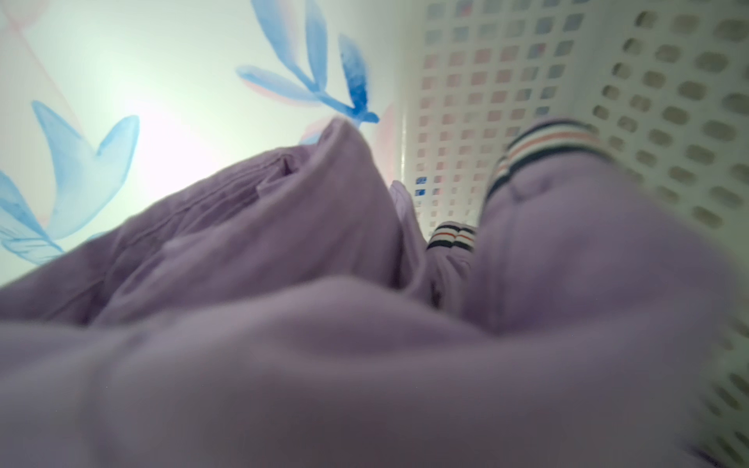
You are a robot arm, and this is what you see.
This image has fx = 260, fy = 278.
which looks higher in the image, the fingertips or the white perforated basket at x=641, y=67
The white perforated basket at x=641, y=67.
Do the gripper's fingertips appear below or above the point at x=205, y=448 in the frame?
Above.
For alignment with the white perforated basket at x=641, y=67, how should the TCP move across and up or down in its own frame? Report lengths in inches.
Right by 5.0 inches; up by 3.9 inches.
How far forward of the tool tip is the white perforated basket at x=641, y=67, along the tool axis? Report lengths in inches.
3.1 inches.
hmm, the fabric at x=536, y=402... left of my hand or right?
Right.
